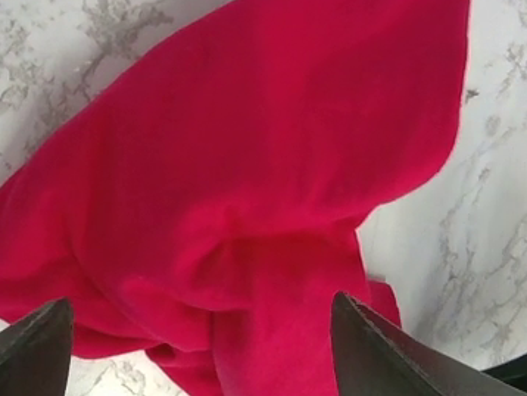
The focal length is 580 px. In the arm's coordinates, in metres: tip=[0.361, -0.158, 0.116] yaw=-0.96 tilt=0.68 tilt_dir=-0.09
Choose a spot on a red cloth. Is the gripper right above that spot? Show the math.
Red cloth: pixel (192, 211)
Spot straight below the gripper: (110, 227)
Error right in the picture ≈ 0.025 m
Error up in the picture ≈ 0.007 m
Picture right, in the arm's axes = (cos(yaw), sin(yaw)) = (cos(-0.96), sin(-0.96)) = (0.574, -0.819)
Picture up, in the arm's axes = (-sin(yaw), cos(yaw)) = (0.819, 0.574)
Move = error right * picture right + error up * picture up = 0.025 * (0.574, -0.819) + 0.007 * (0.819, 0.574) = (0.020, -0.016) m
Target = tip + move = (0.361, -0.158) + (0.020, -0.016) = (0.381, -0.174) m
Distance to move = sqrt(0.020^2 + (-0.016)^2) = 0.026 m
Lined up (within 0.02 m)? 0.026 >= 0.02, so no
